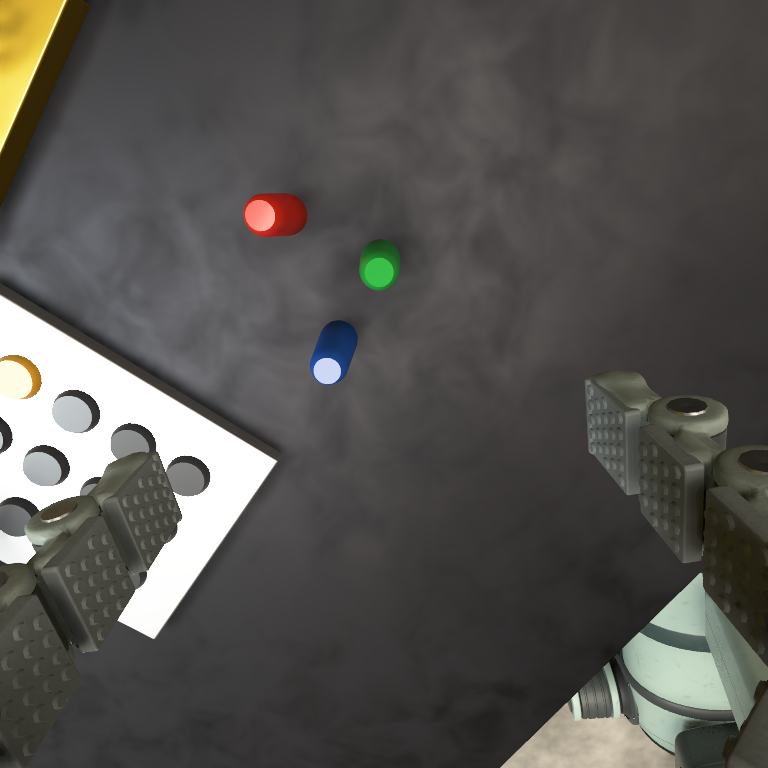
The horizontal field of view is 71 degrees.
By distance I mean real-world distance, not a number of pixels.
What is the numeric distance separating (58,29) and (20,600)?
0.409m

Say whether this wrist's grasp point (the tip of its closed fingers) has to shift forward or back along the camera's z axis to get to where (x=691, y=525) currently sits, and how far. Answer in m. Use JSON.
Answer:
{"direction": "back", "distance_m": 0.048}

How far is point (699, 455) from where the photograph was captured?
0.324ft

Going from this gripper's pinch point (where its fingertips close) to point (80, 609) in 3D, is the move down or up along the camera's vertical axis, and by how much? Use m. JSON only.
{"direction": "down", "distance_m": 0.027}

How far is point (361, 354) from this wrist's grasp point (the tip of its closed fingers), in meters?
0.305

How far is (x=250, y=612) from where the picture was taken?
1.737 feet

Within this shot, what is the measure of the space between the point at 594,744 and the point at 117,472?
6.859 feet

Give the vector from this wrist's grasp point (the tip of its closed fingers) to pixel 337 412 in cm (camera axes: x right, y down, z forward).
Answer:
(-3.7, 0.7, 31.7)

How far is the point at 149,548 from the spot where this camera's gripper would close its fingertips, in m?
0.062

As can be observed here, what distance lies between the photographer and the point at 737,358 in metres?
0.450

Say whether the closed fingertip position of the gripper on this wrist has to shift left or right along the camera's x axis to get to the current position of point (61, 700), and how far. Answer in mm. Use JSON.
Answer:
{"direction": "left", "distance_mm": 56}

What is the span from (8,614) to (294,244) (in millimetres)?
362

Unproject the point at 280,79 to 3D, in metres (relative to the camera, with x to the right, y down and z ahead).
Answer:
(-0.074, -0.219, 0.388)

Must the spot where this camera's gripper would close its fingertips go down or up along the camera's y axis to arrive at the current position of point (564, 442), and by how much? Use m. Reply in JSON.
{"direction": "down", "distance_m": 0.033}

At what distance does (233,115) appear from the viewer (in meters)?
0.395

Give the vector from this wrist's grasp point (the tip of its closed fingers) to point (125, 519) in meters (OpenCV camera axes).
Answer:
(-0.059, 0.014, -0.020)

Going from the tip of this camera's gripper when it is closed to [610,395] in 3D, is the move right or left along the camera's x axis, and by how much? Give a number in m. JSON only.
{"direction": "right", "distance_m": 0.057}

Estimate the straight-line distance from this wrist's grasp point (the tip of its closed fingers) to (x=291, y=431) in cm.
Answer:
33.2

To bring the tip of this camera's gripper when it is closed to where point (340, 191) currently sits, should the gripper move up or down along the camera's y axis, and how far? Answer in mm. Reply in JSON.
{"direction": "up", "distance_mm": 165}

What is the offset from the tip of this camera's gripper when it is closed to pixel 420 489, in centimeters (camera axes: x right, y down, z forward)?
(3.6, 7.7, 33.9)
